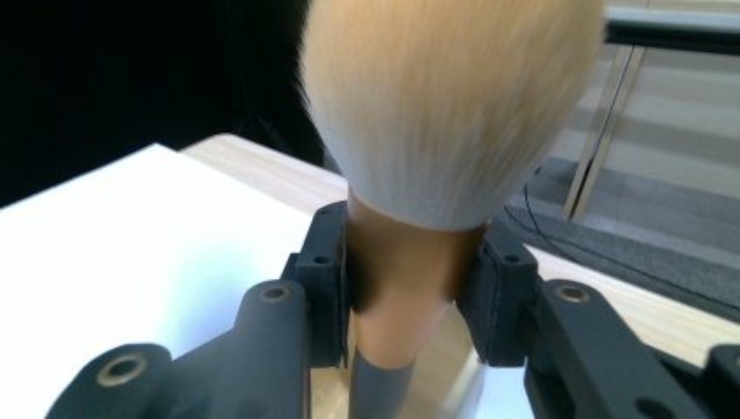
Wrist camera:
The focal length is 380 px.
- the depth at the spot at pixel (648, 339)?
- 0.274 m.
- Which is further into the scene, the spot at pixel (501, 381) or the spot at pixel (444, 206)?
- The spot at pixel (501, 381).
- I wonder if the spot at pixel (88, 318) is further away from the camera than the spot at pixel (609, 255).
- No.
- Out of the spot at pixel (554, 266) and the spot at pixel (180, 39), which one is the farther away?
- The spot at pixel (180, 39).
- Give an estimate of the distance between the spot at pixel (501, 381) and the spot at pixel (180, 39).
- 1.468 m.
